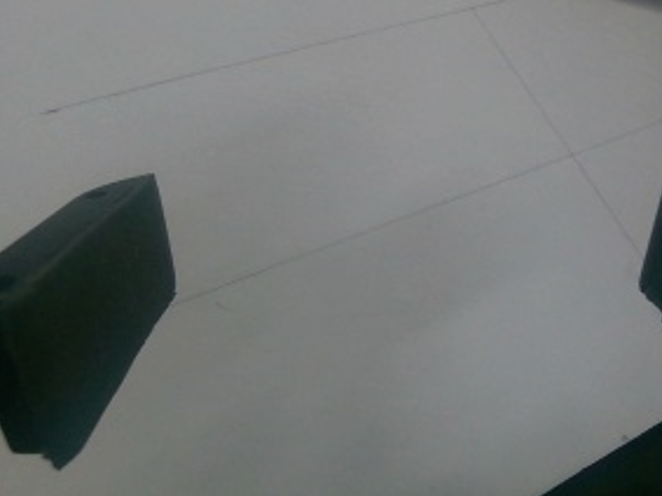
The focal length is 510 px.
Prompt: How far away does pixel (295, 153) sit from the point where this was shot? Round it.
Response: 21 centimeters

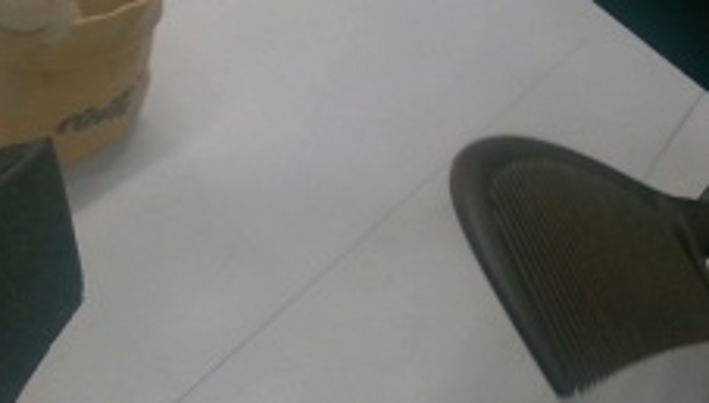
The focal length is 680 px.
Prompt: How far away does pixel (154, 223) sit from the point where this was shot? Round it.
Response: 28 centimeters

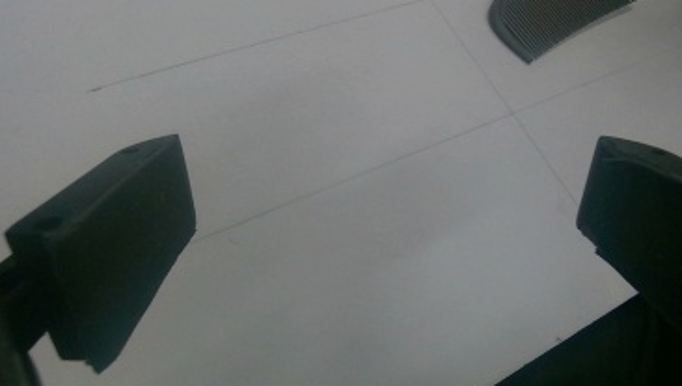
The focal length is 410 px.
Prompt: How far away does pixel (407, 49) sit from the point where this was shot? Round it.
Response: 23 centimeters

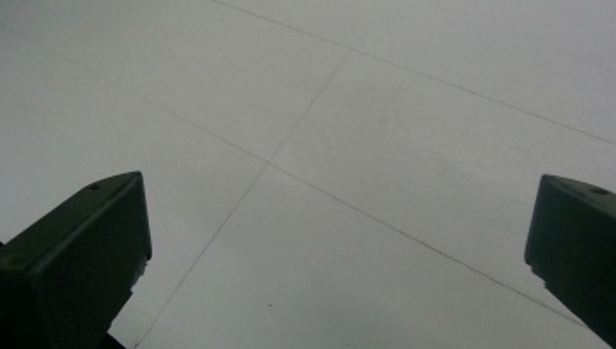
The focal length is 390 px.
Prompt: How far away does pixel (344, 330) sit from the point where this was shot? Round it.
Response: 17 centimeters

